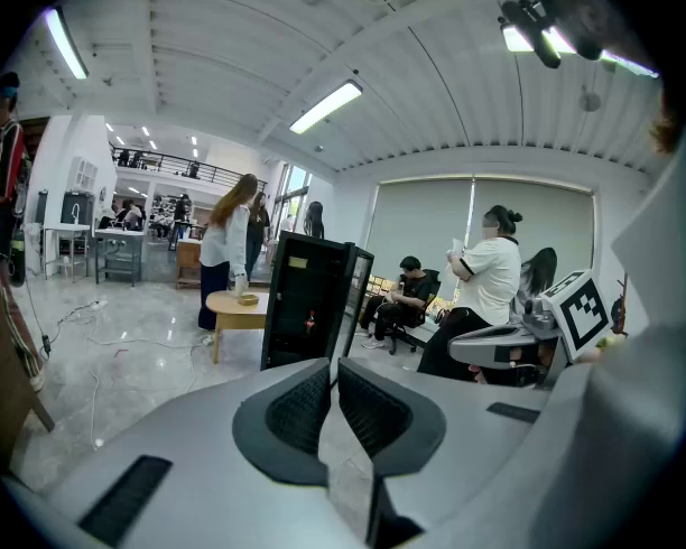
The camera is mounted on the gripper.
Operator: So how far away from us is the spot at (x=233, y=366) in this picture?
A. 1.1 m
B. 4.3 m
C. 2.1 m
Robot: A.
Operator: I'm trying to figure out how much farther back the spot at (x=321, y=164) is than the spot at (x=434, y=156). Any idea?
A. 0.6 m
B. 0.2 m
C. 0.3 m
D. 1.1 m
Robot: D.
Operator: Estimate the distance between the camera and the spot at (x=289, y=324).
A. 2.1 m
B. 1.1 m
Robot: B.
